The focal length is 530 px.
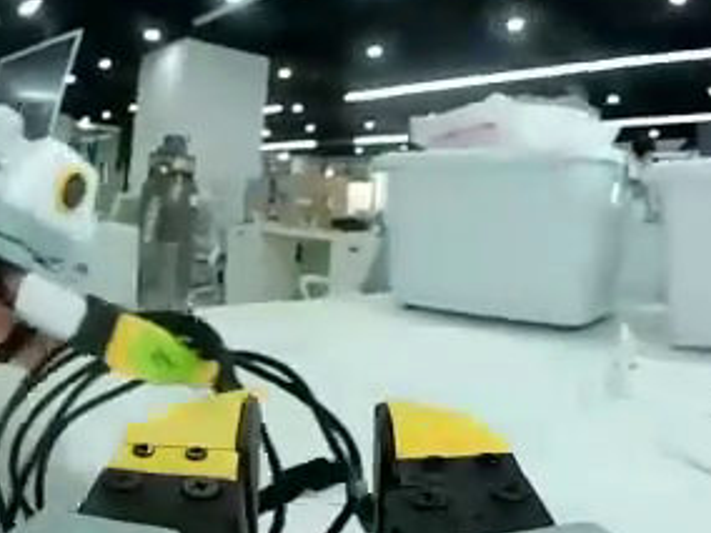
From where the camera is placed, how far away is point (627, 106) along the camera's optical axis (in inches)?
196.22

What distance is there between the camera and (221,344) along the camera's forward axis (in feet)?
0.750

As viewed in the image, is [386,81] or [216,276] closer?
[216,276]

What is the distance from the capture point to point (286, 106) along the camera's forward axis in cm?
563.4

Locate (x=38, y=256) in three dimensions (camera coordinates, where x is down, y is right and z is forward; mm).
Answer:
(3, -174, 257)

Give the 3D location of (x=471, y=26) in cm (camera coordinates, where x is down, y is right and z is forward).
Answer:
(-221.5, 112.8, 451.8)

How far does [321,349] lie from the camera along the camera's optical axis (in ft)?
2.102

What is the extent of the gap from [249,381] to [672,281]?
52.9cm

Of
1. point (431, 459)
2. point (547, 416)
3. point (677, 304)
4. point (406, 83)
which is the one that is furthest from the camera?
point (406, 83)

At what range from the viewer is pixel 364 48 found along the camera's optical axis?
17.266 ft

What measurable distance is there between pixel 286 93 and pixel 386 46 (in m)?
1.253

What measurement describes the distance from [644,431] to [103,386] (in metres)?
0.438

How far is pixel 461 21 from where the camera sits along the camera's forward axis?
174.30 inches

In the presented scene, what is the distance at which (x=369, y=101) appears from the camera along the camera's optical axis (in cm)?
539.4

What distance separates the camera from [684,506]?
24.5 cm

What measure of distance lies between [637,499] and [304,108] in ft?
18.666

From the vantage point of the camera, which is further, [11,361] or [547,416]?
[547,416]
